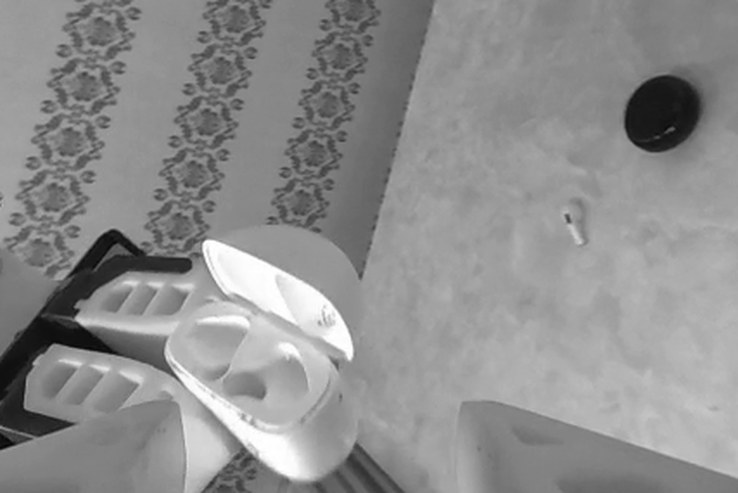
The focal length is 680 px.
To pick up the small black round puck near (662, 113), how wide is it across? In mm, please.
45
